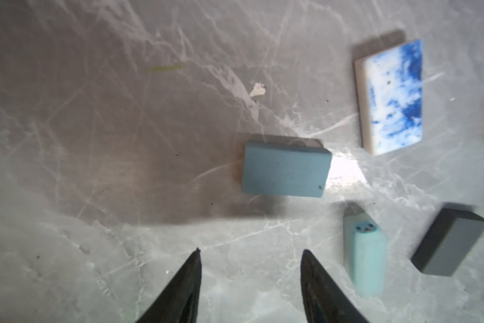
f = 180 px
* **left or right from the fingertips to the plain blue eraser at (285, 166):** Right.
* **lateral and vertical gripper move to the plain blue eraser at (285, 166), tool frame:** 0.02 m right / 0.04 m up.
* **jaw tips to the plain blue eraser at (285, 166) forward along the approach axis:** 0.02 m.
